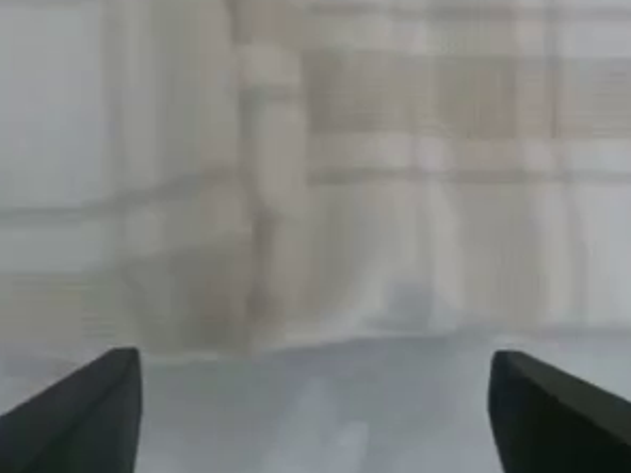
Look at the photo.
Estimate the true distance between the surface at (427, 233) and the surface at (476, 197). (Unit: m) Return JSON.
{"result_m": 0.015}
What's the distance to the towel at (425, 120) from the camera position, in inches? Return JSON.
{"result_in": 6.3}
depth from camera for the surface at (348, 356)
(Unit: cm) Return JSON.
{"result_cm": 16.3}
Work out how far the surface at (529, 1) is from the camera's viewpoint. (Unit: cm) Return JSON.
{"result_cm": 16.4}
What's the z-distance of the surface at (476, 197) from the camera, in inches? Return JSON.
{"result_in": 6.4}
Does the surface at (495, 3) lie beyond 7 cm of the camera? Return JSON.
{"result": true}
